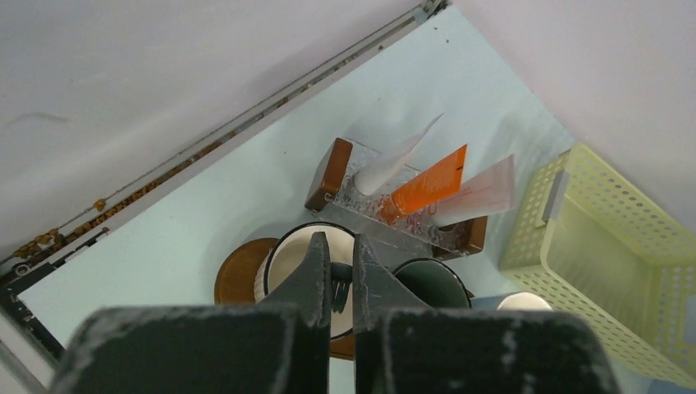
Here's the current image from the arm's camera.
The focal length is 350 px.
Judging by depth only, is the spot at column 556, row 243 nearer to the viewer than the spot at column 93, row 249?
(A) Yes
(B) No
(B) No
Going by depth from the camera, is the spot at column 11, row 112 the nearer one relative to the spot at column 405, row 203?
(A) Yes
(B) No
(A) Yes
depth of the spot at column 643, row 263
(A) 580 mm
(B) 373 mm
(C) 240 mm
(A) 580 mm
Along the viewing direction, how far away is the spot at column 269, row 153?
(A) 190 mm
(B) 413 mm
(B) 413 mm
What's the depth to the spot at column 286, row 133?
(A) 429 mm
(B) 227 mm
(A) 429 mm
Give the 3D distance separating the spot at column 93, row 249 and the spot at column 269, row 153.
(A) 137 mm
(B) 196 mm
(B) 196 mm
